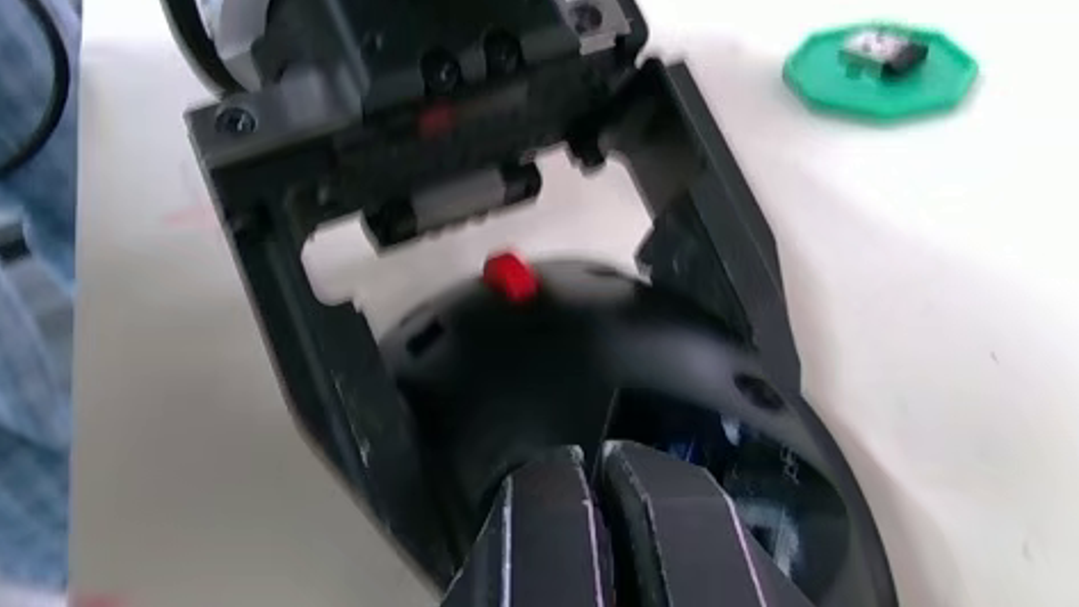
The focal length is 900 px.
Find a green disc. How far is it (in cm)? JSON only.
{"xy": [822, 71], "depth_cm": 22.4}
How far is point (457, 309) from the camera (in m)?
0.149
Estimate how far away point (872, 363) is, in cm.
16.1
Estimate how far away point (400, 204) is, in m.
0.158
